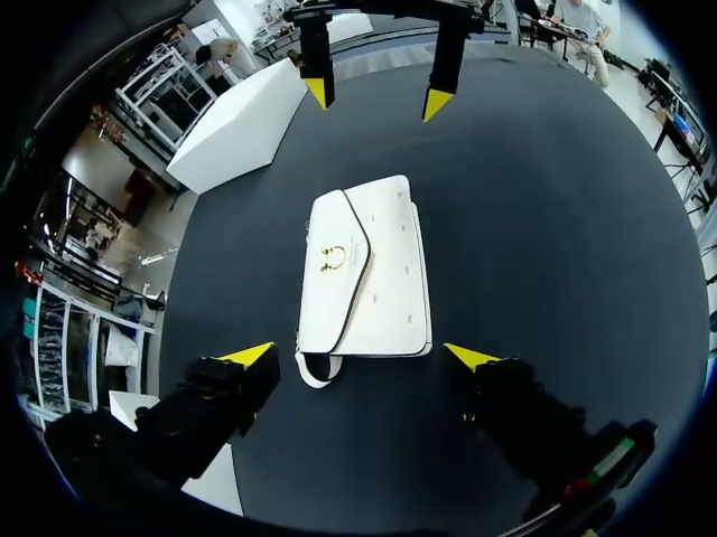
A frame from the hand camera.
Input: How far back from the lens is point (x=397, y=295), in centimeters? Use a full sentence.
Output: Looking through the camera, point (x=397, y=295) is about 22 centimeters away.
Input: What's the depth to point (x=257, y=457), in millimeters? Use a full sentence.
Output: From the viewpoint of this photo, point (x=257, y=457) is 244 millimeters away.
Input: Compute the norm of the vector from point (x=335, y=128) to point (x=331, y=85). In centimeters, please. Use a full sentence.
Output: The segment joining point (x=335, y=128) and point (x=331, y=85) has a length of 31 centimeters.
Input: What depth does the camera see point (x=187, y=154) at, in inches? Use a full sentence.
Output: The camera sees point (x=187, y=154) at a depth of 17 inches.
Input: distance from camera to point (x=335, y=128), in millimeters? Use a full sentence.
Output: The camera sees point (x=335, y=128) at a depth of 456 millimeters.
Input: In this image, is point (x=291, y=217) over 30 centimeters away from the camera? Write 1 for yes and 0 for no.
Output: 1
